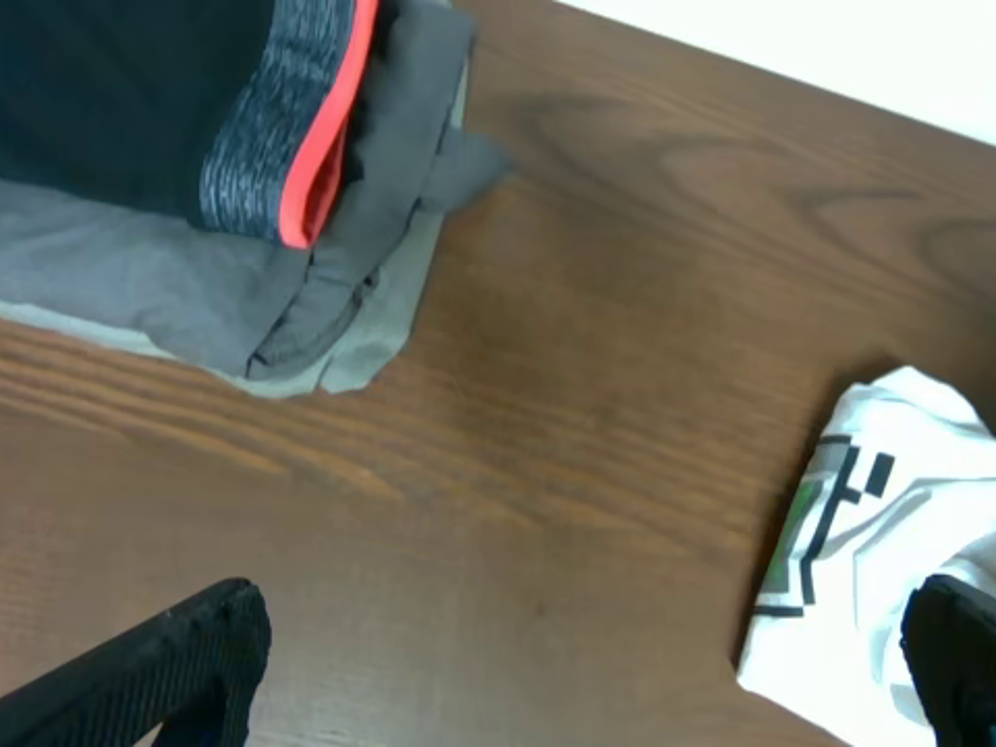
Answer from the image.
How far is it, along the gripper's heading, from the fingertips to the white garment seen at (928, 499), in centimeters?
The white garment seen at (928, 499): 22.1 cm.

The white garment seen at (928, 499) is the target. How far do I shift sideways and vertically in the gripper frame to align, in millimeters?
Move the gripper 180 mm right and 144 mm down.

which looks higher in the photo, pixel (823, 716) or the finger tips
The finger tips are higher in the photo.

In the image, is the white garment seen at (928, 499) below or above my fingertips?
The white garment seen at (928, 499) appears above the fingertips in the image.

